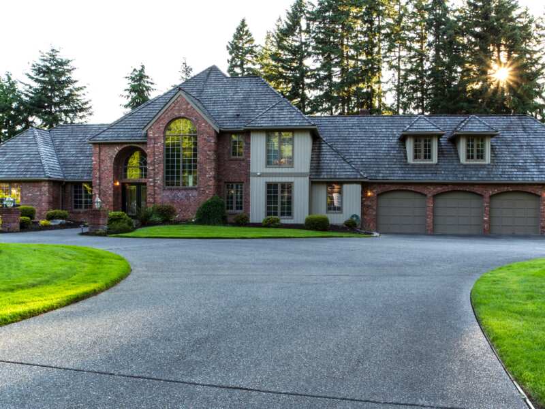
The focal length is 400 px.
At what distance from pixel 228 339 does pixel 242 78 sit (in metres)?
23.3

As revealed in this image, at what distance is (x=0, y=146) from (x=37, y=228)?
30.6 ft

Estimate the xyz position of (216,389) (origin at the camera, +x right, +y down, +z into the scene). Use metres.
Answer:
(-0.47, 1.56, 3.38)

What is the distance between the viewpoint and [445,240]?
17.3 meters

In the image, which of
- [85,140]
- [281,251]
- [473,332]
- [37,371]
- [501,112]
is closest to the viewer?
[37,371]

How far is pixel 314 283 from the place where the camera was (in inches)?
310

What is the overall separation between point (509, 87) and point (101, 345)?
4090cm

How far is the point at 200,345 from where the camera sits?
4.39 meters

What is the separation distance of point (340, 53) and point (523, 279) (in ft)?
113

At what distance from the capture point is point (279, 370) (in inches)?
149

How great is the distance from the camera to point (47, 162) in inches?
1001

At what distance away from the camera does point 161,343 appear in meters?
4.46

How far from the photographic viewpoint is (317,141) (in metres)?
23.9

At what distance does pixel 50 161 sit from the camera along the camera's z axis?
25.9 metres

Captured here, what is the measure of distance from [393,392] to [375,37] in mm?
40780

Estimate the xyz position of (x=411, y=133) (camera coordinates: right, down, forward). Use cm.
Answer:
(805, -407, 2309)

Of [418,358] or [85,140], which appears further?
[85,140]

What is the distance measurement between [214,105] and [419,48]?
2535cm

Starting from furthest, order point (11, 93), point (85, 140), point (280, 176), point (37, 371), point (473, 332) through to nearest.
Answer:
point (11, 93) > point (85, 140) > point (280, 176) > point (473, 332) > point (37, 371)

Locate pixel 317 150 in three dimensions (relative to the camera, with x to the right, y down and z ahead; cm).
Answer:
(265, -316, 2334)

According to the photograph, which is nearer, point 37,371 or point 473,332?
point 37,371

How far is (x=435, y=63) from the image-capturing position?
38.0 meters

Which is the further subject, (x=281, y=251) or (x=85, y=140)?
(x=85, y=140)
